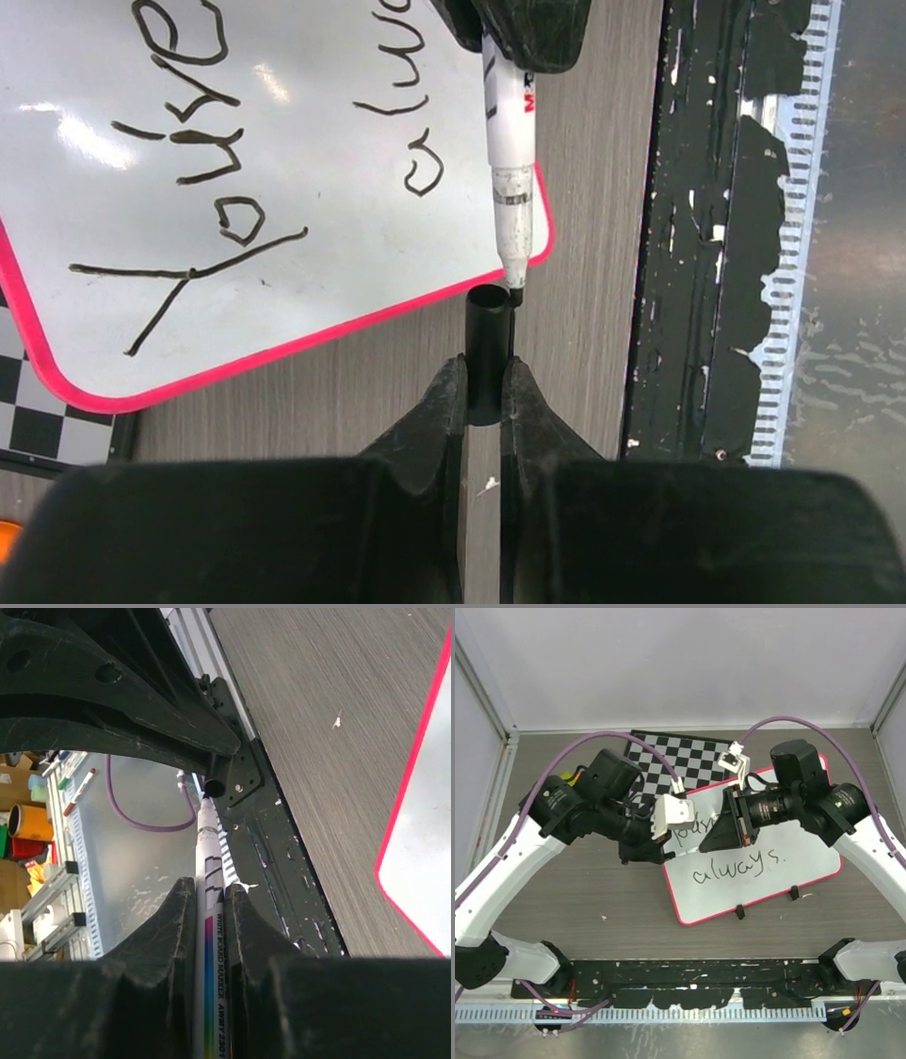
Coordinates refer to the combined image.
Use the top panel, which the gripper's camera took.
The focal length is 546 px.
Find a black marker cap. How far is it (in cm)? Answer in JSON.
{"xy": [489, 338], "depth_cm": 13.0}
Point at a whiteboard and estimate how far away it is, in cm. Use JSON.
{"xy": [322, 114], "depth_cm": 26.9}
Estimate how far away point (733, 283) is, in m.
0.42
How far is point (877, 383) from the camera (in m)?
0.43
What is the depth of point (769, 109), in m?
0.41
